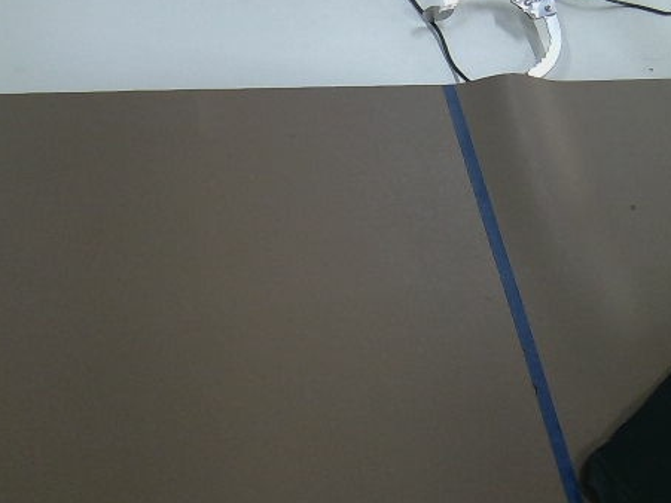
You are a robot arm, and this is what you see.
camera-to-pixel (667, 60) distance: 754 mm
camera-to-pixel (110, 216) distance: 424 mm
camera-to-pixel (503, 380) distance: 439 mm
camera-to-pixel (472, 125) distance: 516 mm
